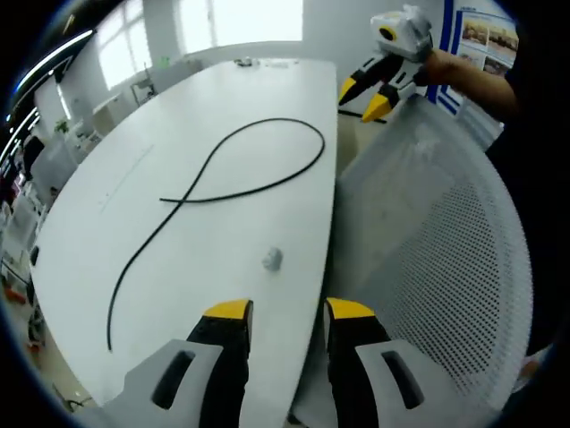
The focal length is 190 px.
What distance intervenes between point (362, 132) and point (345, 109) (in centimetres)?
45.2

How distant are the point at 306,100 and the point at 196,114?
0.430 metres

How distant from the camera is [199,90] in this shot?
811 millimetres

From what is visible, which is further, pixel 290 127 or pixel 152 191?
pixel 290 127

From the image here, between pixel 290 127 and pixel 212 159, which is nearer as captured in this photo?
pixel 212 159

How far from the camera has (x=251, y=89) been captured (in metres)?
0.746

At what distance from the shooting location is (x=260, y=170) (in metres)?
0.398

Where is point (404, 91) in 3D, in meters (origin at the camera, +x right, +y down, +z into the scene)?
(0.157, -0.163, 0.176)

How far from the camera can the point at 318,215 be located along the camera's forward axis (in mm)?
332

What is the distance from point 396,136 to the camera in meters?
0.252

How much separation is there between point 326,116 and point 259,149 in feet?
0.929

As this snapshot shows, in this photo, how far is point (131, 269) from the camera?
0.847ft

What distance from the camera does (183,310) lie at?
23.1 cm

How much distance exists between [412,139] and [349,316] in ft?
0.877

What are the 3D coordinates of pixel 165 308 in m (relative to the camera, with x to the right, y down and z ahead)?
(-0.190, 0.148, 0.228)

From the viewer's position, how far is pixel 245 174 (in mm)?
392

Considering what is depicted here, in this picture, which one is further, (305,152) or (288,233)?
(305,152)

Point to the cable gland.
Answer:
(273, 259)
